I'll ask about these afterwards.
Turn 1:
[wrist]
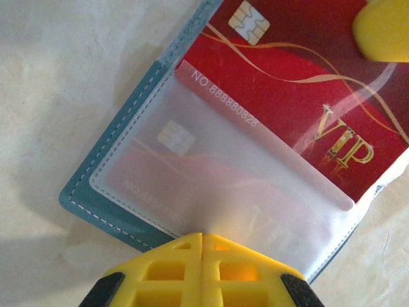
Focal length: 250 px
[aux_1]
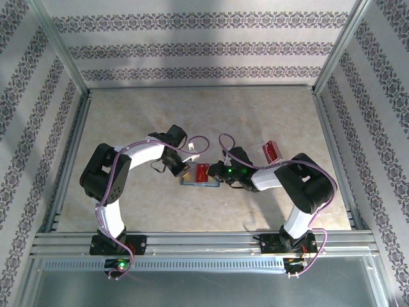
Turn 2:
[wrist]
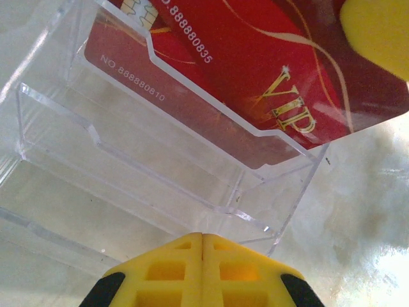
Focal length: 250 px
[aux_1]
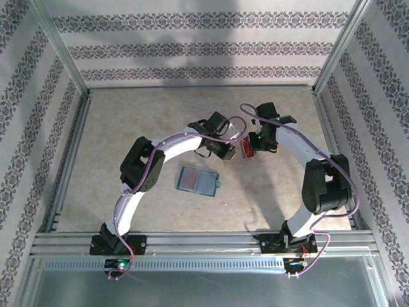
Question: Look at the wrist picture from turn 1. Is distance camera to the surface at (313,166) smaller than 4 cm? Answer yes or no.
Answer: No

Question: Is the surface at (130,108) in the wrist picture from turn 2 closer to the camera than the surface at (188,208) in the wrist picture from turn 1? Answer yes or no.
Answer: No

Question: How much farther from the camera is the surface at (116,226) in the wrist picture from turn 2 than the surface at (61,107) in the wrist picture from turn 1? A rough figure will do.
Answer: 4 cm

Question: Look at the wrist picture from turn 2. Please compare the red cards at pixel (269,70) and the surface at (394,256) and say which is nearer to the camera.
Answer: The red cards at pixel (269,70)

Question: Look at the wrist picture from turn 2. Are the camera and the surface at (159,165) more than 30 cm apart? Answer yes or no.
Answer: No

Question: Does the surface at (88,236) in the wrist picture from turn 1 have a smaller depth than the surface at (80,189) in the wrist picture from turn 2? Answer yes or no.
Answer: Yes

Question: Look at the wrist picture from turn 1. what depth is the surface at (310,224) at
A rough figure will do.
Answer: About 10 cm

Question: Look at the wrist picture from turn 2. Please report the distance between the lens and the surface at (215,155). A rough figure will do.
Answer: About 15 cm

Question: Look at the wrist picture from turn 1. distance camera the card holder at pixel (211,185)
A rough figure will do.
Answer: About 9 cm

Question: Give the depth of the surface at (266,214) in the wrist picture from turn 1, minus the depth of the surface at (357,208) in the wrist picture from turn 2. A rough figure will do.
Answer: -9 cm

